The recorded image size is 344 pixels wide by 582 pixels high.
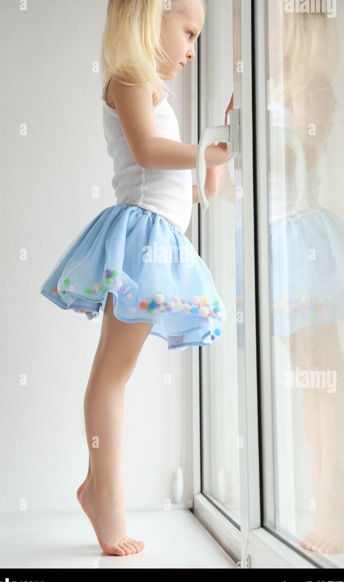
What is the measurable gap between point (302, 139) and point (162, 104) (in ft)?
1.14

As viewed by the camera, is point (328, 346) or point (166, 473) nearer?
point (328, 346)

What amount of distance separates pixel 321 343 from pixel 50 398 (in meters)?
0.80

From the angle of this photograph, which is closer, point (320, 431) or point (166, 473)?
point (320, 431)

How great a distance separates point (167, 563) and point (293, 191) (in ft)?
1.96

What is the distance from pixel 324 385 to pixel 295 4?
0.51 metres

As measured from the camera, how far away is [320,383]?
28.3 inches

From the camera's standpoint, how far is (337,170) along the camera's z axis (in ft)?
2.26

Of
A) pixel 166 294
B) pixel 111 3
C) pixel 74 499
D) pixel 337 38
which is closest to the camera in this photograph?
pixel 337 38

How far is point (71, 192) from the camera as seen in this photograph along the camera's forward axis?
1395 millimetres

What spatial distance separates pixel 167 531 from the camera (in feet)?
3.75

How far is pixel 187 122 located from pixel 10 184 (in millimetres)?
466

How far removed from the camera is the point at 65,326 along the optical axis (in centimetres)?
137

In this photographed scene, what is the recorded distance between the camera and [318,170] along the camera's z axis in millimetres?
734

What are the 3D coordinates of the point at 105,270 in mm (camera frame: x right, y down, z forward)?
(-102, -31, 879)

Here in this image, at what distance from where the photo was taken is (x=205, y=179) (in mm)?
1083

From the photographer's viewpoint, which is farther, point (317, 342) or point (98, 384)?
point (98, 384)

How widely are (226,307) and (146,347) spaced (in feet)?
0.87

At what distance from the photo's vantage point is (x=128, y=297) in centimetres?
88

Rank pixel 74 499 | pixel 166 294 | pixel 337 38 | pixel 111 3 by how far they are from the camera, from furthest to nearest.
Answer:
pixel 74 499 → pixel 111 3 → pixel 166 294 → pixel 337 38

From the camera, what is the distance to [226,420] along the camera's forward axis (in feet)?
4.02

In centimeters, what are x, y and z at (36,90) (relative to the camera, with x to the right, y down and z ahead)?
(-33, -49, 140)

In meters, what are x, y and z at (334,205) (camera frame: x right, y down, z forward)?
(0.20, -0.10, 0.69)
